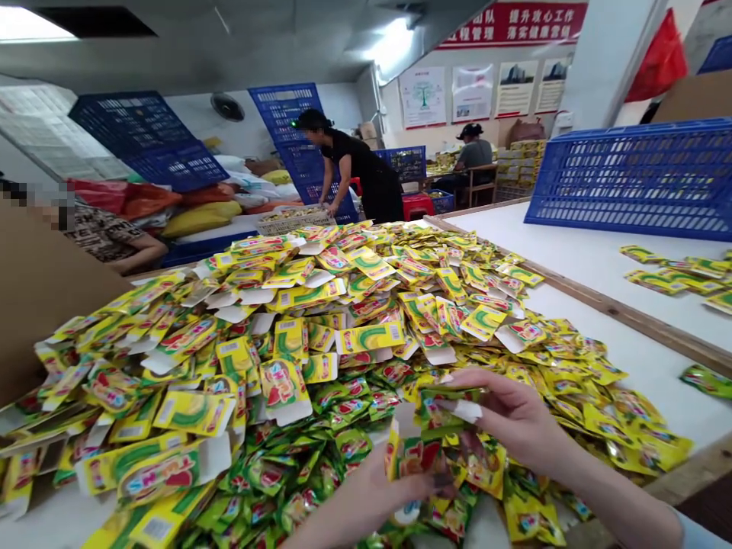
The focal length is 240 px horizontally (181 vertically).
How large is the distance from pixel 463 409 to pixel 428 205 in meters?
2.298

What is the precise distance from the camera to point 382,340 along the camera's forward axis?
1.422ft

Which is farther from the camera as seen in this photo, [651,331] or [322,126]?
[322,126]

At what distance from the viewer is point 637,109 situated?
106.6cm

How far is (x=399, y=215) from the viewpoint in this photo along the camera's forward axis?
7.139ft

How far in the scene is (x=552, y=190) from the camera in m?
0.882

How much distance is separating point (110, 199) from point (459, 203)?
3361 mm

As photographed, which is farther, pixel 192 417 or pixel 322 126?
pixel 322 126

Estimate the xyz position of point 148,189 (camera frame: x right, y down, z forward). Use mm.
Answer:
(-1805, -961, 2293)

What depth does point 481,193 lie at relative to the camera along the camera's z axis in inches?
127.35

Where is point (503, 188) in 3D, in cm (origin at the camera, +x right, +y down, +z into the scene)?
(186.3, -153.6, 298.5)

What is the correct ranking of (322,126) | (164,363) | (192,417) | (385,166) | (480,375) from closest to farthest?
(480,375)
(192,417)
(164,363)
(322,126)
(385,166)

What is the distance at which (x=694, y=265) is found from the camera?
1.713ft

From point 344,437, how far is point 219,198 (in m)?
2.957

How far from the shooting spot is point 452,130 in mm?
3858

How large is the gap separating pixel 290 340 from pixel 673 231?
1332mm

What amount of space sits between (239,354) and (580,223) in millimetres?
1276

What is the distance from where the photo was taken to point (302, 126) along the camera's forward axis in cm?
154.1

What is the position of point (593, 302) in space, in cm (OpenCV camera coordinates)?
(54.5, 8.7, 50.0)

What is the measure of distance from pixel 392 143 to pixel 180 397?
4.834 m

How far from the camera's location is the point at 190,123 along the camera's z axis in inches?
164.89

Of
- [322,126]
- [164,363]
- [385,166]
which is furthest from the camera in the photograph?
[385,166]

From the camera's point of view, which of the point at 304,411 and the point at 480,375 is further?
the point at 304,411
